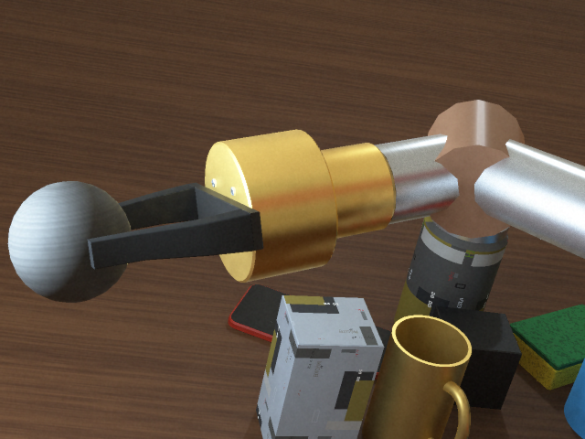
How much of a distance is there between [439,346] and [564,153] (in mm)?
701

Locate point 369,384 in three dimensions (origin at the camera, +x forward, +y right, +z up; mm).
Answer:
(852, 62, -133)

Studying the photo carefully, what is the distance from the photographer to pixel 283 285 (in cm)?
110.4

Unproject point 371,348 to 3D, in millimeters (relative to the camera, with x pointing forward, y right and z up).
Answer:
(831, 62, -102)

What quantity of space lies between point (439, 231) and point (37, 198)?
0.513 meters

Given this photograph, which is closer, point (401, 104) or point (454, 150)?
point (454, 150)

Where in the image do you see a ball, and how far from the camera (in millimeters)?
(63, 240), 547 millimeters

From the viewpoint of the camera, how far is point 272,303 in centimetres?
105.9

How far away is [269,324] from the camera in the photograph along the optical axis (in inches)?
40.47

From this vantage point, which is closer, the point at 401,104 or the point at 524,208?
the point at 524,208

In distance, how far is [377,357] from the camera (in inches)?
32.96

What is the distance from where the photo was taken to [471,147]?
0.628m

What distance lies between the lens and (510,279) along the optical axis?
1202 millimetres

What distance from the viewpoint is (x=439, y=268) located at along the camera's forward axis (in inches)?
39.37

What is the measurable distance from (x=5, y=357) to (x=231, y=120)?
57.4cm

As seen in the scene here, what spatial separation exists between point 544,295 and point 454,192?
1.913 ft

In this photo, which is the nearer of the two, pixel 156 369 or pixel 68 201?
pixel 68 201

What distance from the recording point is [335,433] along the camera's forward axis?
2.867ft
